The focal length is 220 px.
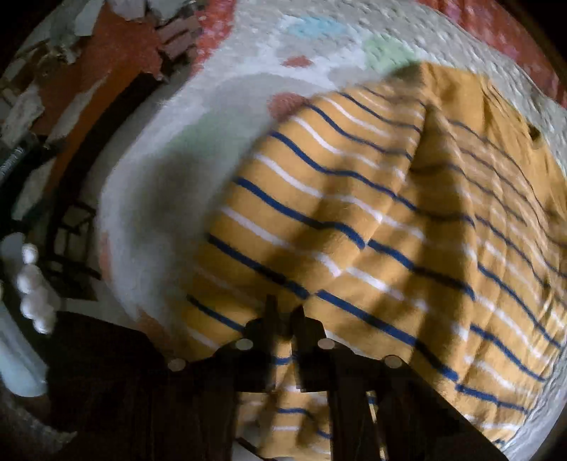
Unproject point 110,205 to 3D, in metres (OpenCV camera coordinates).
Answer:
(-0.233, -0.053, 0.230)

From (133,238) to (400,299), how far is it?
24.2 cm

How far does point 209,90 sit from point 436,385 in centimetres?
40.3

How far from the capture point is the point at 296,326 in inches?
3.71

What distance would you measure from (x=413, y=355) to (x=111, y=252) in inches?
11.95

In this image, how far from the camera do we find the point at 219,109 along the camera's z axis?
0.22 metres

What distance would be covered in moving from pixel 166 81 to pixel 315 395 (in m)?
1.68

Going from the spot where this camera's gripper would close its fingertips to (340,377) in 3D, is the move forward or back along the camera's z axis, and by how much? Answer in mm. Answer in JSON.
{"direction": "back", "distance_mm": 69}

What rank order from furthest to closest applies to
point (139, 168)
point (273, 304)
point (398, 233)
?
point (139, 168) → point (398, 233) → point (273, 304)

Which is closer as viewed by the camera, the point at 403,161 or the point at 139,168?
the point at 403,161

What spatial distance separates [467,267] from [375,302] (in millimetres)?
63

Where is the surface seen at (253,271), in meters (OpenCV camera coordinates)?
(-0.017, 0.018, 0.139)

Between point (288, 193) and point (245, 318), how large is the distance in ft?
0.29

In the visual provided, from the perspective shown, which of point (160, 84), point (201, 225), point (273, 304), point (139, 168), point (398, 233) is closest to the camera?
point (273, 304)

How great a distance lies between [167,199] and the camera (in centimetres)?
18.3

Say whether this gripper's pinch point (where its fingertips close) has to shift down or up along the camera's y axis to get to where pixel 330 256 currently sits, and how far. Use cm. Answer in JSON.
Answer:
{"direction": "up", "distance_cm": 2.9}

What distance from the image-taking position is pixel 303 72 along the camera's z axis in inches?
8.93

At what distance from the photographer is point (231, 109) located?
214 millimetres

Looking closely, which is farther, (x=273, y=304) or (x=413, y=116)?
(x=413, y=116)

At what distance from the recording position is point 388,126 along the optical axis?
0.16 metres

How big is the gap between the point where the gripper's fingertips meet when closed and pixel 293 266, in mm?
24

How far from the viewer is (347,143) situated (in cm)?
15.5

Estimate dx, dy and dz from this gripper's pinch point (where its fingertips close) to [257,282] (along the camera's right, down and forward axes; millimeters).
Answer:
(-16, -12, 7)

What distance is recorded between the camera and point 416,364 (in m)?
0.10

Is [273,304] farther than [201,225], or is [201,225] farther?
[201,225]

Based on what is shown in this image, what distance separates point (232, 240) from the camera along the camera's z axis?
14.5 cm

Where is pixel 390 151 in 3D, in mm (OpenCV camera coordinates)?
(88, -73, 147)
